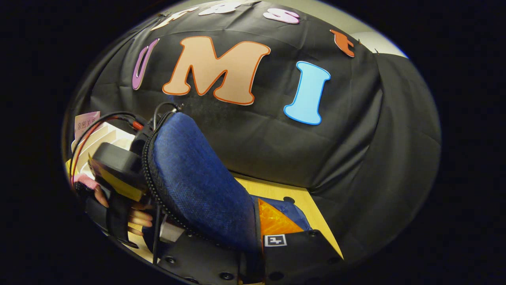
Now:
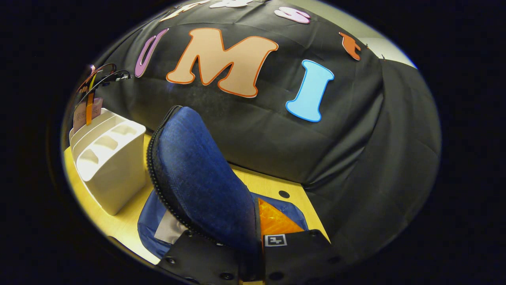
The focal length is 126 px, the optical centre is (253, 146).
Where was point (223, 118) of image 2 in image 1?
[222, 127]
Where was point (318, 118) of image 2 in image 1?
[318, 120]
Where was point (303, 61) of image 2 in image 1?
[298, 63]
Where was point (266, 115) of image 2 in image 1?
[265, 121]
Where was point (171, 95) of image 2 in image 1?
[169, 107]
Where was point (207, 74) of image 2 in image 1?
[202, 83]
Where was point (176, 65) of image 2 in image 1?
[170, 77]
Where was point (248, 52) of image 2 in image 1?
[240, 58]
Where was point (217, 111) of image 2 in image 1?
[215, 120]
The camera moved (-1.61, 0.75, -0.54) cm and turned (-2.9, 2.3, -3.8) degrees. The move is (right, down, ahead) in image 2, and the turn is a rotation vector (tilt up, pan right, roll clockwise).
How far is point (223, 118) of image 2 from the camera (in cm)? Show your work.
In image 1: (222, 127)
Lens distortion: small
Without the rotation = (222, 127) rotated by (2.9, -2.3, 3.8) degrees = (218, 118)
Parallax in x = 218 − 223 = -5 px, too small to triangulate
Depth by eye ≈ 46.4 cm
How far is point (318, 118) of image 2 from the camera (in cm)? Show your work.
In image 1: (318, 120)
Lens distortion: too large to triangulate
Depth by eye ≈ 48.0 cm
